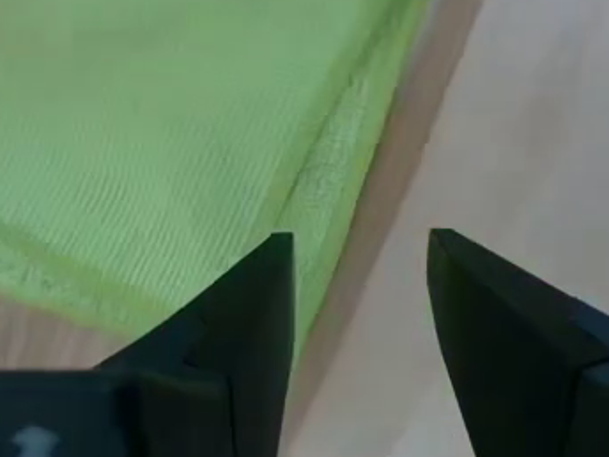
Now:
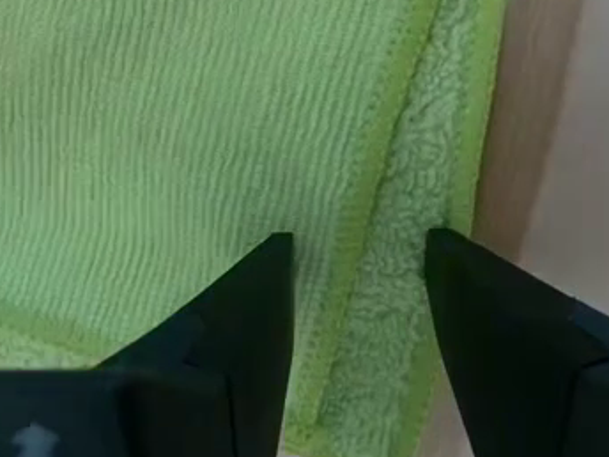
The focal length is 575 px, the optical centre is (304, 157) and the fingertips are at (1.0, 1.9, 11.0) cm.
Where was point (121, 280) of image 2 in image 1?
[94, 214]
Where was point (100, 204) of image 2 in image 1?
[90, 155]
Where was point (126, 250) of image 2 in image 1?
[103, 193]
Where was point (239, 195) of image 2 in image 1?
[200, 164]
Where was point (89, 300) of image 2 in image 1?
[66, 226]
